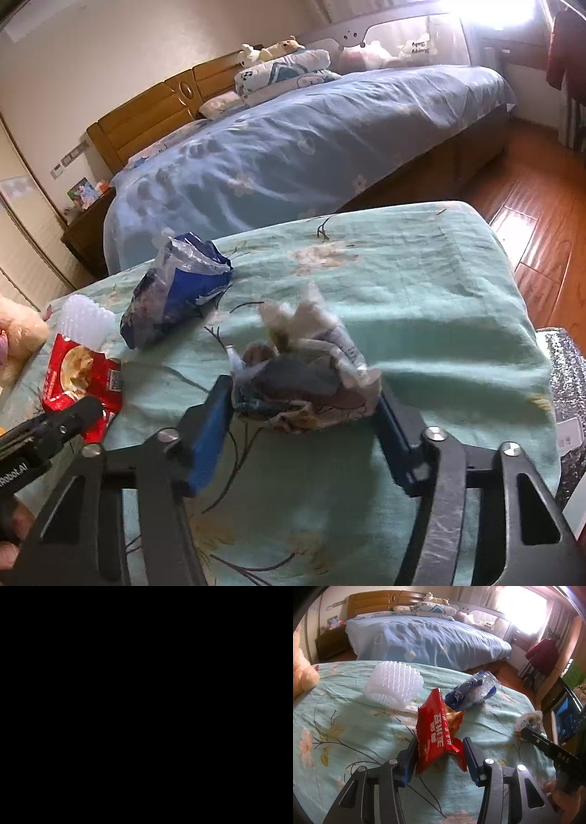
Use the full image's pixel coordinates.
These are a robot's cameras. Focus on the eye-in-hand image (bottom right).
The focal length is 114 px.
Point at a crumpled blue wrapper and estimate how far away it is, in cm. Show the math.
Position in the image: (472, 692)
Opposite edges: (464, 681), (479, 703)
Size in the image = √((479 − 464)² + (703 − 681)²) = 27 px
Physical size ≈ 4.1 cm
Depth = focal length × physical size / size in the image = 114 × 4.1 / 27 = 17.3 cm
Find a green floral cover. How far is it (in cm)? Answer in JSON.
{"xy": [347, 723], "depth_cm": 11.9}
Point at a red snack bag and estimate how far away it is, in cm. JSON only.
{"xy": [436, 732], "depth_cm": 8.9}
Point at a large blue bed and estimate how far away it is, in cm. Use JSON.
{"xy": [421, 637], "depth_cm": 30.8}
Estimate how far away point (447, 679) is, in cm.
22.5
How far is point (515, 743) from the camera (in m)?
0.161
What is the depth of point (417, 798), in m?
0.091
